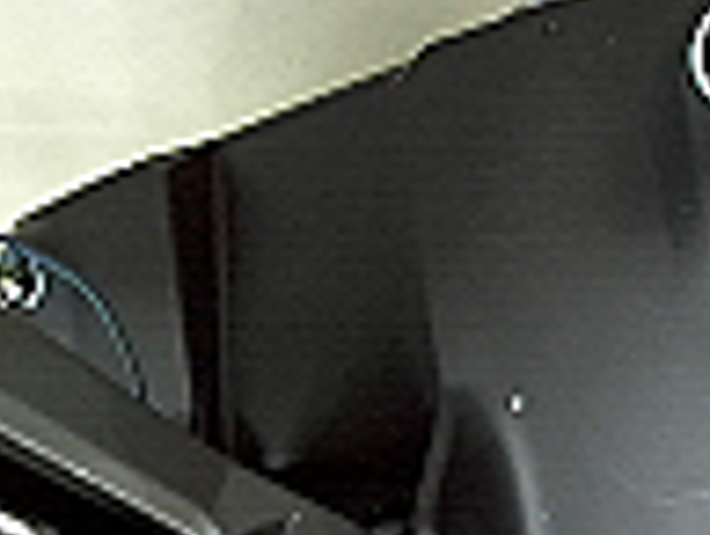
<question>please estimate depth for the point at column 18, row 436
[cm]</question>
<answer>Approximately 22.1 centimetres</answer>
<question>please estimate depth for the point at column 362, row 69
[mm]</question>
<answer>Approximately 680 millimetres</answer>
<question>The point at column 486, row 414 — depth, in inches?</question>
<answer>Approximately 12.6 inches</answer>
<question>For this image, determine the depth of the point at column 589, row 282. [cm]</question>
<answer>Approximately 29.6 centimetres</answer>
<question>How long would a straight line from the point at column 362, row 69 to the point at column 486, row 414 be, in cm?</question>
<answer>Approximately 45.7 centimetres</answer>
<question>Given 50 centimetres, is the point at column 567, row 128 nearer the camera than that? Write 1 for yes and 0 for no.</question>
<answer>1</answer>
